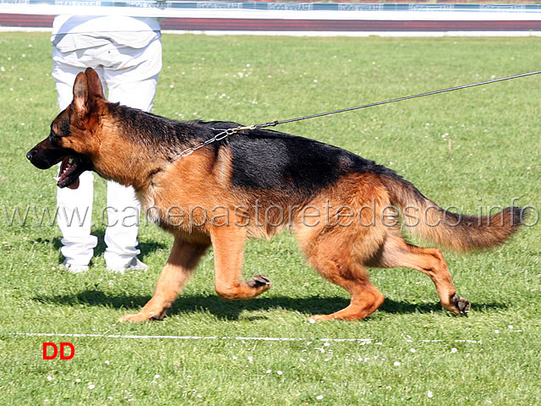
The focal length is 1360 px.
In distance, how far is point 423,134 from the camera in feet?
75.9

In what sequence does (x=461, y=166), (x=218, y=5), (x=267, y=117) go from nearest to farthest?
(x=218, y=5) → (x=461, y=166) → (x=267, y=117)

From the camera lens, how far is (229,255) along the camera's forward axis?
9.83m

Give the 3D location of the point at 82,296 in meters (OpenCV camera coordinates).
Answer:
(-1.59, 0.79, 11.46)

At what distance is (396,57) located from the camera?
40062mm

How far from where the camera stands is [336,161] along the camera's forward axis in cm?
1019

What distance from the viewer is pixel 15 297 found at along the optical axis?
1125cm

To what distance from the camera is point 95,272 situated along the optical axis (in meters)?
12.6

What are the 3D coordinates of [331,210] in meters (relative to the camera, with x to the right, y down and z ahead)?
(0.45, 0.05, 9.95)

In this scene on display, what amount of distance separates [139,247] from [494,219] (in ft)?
16.1

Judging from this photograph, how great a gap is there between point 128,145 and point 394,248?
2298 millimetres

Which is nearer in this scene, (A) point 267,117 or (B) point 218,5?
(B) point 218,5

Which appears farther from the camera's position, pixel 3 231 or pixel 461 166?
pixel 461 166

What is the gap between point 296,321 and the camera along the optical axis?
10.4m

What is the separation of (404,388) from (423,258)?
2.57 meters

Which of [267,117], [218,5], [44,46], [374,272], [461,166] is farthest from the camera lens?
[44,46]

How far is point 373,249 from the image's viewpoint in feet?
33.3

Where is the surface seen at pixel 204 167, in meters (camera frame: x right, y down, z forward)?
(-0.48, -0.26, 9.85)

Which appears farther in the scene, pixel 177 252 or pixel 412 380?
pixel 177 252

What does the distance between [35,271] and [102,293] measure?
1.07 metres

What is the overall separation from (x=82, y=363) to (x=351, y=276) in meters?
2.39

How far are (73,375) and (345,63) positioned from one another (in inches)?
1187

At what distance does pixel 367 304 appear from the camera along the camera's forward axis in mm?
10195
